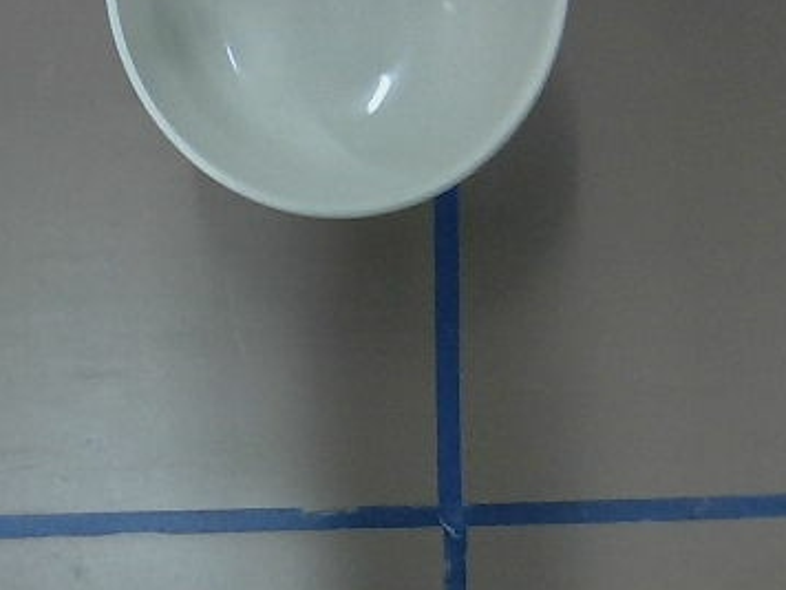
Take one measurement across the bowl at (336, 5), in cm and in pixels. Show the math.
True size ≈ 14.8 cm
Edges: (111, 25), (561, 25)
Apparent size = 561 - 111 = 450 px
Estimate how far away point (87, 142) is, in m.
0.408
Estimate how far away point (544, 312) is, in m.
0.420
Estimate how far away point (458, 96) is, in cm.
37.9
